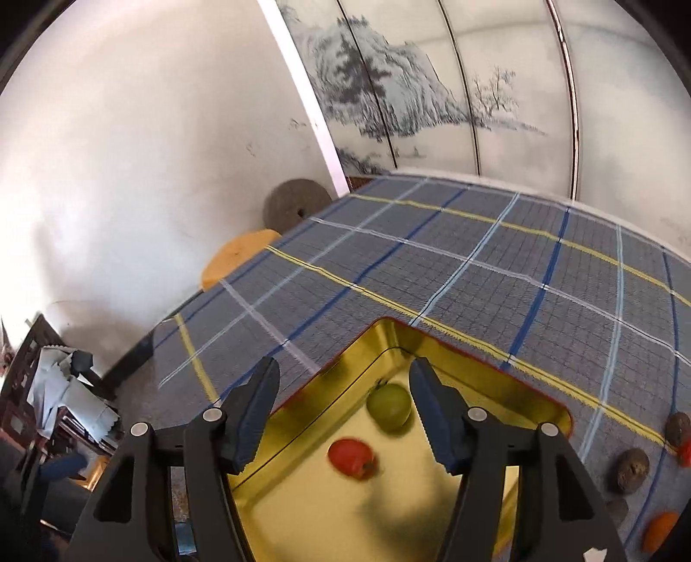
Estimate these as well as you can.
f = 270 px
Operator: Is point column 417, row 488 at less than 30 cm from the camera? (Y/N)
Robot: Y.
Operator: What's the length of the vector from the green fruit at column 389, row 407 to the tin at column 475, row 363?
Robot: About 6.9 cm.
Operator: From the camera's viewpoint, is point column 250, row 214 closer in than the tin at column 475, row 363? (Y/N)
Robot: N.
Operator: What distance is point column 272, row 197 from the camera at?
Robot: About 150.7 cm.
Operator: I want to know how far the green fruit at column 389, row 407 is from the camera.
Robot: About 18.0 cm.
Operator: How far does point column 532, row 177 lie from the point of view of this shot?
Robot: About 66.3 cm.
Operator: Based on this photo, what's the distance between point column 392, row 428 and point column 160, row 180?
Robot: About 158.3 cm.
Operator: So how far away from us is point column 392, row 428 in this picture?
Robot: About 18.7 cm.
